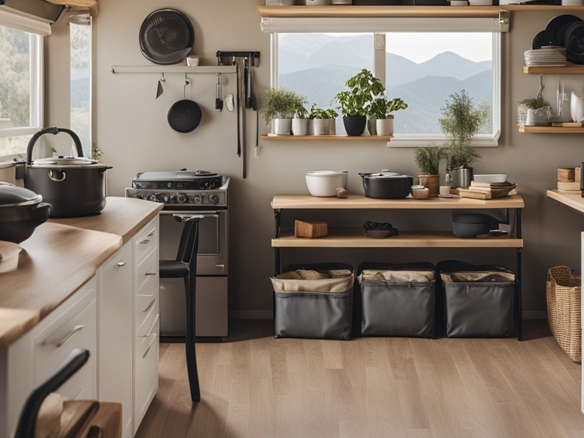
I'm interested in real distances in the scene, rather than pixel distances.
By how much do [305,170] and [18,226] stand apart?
9.13ft

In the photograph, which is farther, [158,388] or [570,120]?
[570,120]

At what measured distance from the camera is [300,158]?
5019 mm

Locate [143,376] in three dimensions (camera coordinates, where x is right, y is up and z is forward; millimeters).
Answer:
(-623, -665, 3260)

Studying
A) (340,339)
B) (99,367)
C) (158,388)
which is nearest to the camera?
(99,367)

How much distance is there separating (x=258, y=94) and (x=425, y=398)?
2328 millimetres

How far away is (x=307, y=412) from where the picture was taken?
346cm

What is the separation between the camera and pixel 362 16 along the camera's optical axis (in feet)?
15.9

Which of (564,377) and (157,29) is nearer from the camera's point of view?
(564,377)

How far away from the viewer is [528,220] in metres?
4.95

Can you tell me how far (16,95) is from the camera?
451 centimetres

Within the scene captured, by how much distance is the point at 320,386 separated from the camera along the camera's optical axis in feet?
12.4

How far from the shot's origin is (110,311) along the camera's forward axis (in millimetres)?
2683

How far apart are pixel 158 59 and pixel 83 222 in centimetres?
212

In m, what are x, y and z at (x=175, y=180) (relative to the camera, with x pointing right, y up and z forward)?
(-0.69, 0.23, 4.52)

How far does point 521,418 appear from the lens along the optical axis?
131 inches

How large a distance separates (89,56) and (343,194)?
1.90 meters

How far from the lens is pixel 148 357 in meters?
3.36

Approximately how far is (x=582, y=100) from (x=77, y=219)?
321cm

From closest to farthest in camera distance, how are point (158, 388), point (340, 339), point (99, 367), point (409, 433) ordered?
point (99, 367) < point (409, 433) < point (158, 388) < point (340, 339)

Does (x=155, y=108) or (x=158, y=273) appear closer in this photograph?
(x=158, y=273)

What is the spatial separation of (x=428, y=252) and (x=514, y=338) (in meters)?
0.80

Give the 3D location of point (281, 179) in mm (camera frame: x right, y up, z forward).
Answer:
(-69, 266, 5035)
